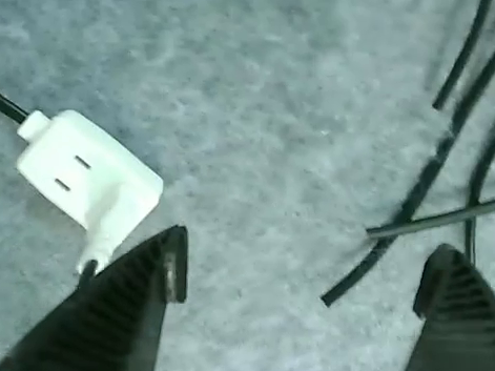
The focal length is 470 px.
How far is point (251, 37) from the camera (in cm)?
17.8
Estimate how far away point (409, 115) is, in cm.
18.9
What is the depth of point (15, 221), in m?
0.20
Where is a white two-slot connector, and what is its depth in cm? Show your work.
Location: (88, 178)
Edges: (27, 148), (130, 233)
Size in the image = sqrt((130 - 27)**2 + (233 - 148)**2) = 134 px
True size ~ 4.8 cm
Depth = focal length * true size / size in the image = 470 * 4.8 / 134 = 16.8 cm
